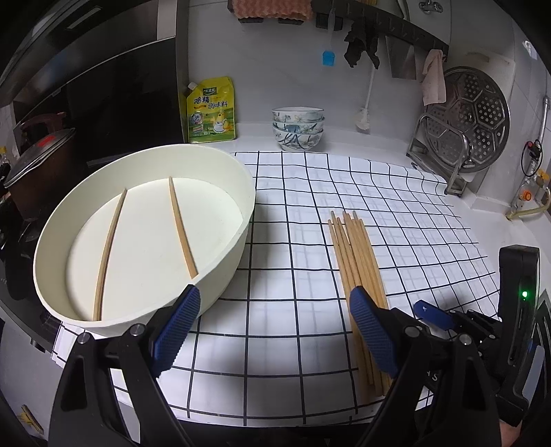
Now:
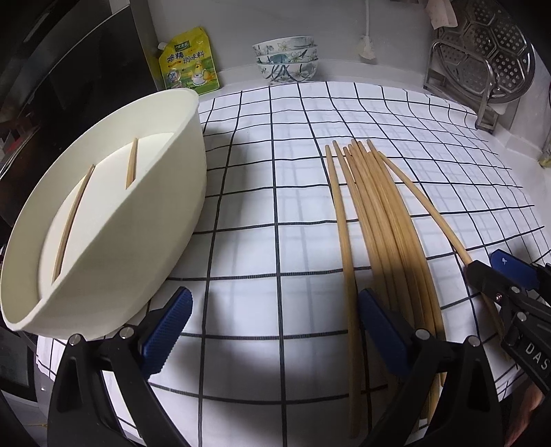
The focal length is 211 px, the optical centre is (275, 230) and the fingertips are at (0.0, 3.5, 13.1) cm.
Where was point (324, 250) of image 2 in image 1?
[322, 287]
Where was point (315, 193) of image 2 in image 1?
[316, 250]
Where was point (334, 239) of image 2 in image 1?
[329, 281]
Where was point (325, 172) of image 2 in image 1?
[323, 235]
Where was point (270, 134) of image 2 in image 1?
[284, 199]
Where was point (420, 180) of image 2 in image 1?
[387, 243]
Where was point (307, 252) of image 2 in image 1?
[311, 287]
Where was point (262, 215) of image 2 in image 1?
[283, 262]
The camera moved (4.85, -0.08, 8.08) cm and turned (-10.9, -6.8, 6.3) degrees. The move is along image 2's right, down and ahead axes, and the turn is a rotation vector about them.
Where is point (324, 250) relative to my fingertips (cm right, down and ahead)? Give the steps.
Same point in image 1: (322, 287)
Lens distortion: too large to triangulate
Depth ≈ 13.8 cm
Right of the camera = (x - centre x) × depth / focal length = (324 - 275) × 13.8 / 211 = 3.2 cm
Down from the camera = (y - centre y) × depth / focal length = (250 - 230) × 13.8 / 211 = 1.3 cm
Offset = (right, down, depth) - fingertips = (3.2, 1.3, 13.8) - (0.0, 3.5, 13.1) = (3.2, -2.2, 0.7) cm
Is that point where the fingertips would close? no
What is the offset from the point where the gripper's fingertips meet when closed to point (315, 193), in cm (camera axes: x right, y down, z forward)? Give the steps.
Same point in image 1: (316, 250)
Lens distortion: small
Corrected for the turn = (316, 250) rotated by (10.9, 6.8, -6.3) degrees = (343, 204)
Disparity in x = 343 - 315 = 28 px
Pixels from centre = 343 - 275 = 68 px
Depth = (focal length × move right - pixels from centre × move ahead) / disparity = (211 × 4.85 - 68 × 8.08) / 28 = (1023.35 - 549.44) / 28 = 473.91 / 28 = 16.9 cm
Right of the camera = (x - centre x) × depth / focal length = (315 - 275) × 16.9 / 211 = 3.2 cm
Down from the camera = (y - centre y) × depth / focal length = (193 - 230) × 16.9 / 211 = -3.0 cm
Offset = (right, down, depth) - fingertips = (3.2, -3.0, 16.9) - (0.0, 3.5, 13.1) = (3.2, -6.5, 3.8) cm
Is that point where the fingertips would close? no
